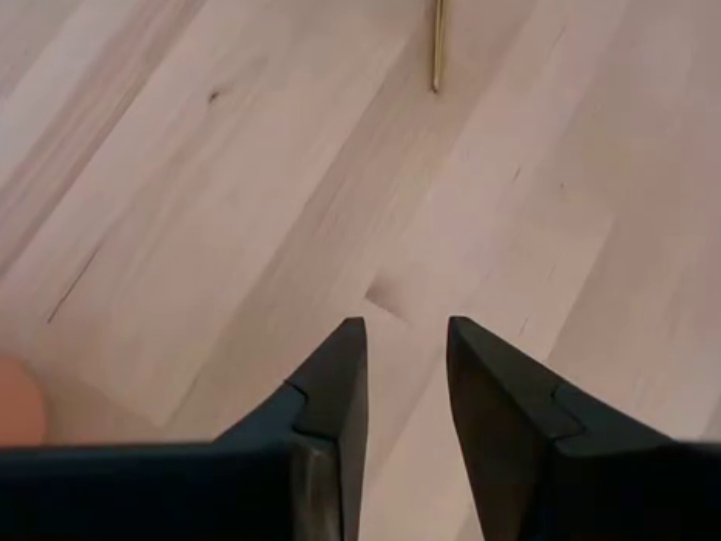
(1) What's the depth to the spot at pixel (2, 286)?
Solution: Around 8.5in.
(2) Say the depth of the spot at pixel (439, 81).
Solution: Around 10.0in.
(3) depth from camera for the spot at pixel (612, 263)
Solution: Around 10.1in.
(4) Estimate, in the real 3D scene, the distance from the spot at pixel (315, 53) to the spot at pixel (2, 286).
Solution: Around 7.1in.
